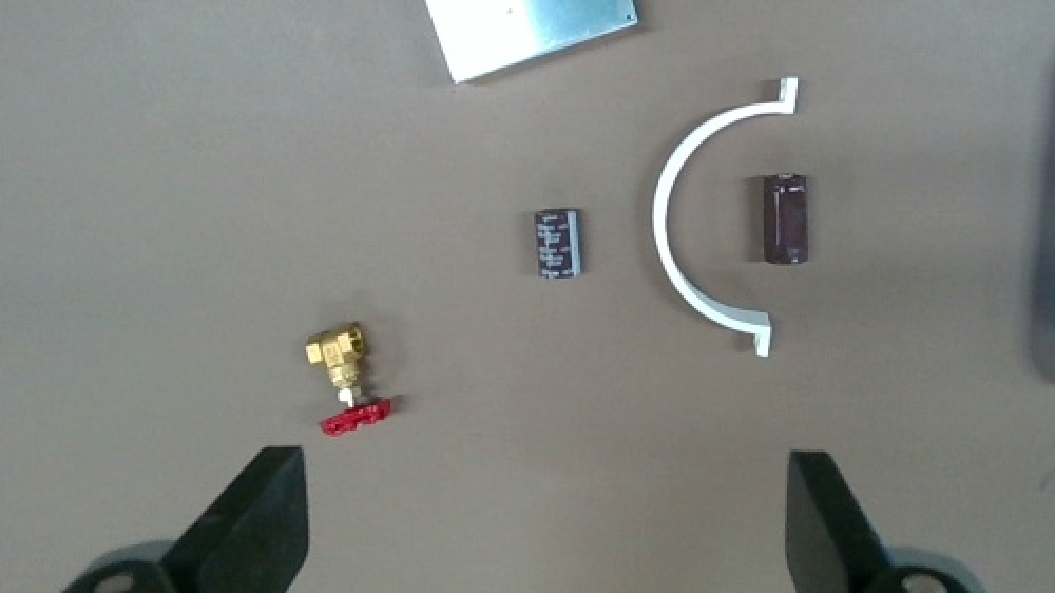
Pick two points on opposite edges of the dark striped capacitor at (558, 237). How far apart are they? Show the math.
Actual size: about 4.8 cm
Edge pixels: (558, 209), (558, 277)
Apparent size = 277 - 209 = 68 px
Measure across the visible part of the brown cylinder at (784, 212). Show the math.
Actual size: about 6.4 cm
Edge pixels: (784, 174), (784, 264)
Apparent size = 264 - 174 = 90 px
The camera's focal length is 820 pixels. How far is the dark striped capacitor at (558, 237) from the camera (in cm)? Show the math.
Depth = focal length * actual size / apparent size = 820 * 4.8 / 68 = 57.9 cm
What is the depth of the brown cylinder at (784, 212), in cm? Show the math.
Depth = focal length * actual size / apparent size = 820 * 6.4 / 90 = 58.3 cm
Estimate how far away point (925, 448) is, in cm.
62.3
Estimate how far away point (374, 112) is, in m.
0.590
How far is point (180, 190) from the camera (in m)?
0.596
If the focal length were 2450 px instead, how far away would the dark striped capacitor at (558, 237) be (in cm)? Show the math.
Depth = focal length * actual size / apparent size = 2450 * 4.8 / 68 = 172.9 cm
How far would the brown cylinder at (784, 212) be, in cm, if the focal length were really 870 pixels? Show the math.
Depth = focal length * actual size / apparent size = 870 * 6.4 / 90 = 61.9 cm
